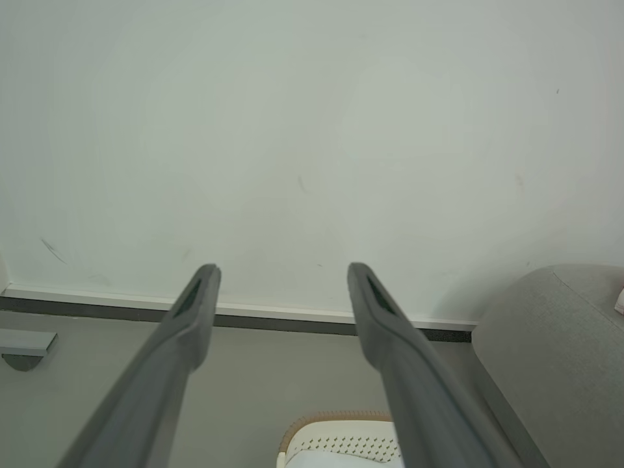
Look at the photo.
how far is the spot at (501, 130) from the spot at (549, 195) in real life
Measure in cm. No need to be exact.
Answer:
About 20 centimetres
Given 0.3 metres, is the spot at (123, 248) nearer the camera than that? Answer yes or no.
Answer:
No
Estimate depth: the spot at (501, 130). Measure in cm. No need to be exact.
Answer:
About 60 centimetres
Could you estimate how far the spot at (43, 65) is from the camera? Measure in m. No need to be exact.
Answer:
About 0.43 metres
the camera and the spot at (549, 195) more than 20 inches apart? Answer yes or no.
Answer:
Yes
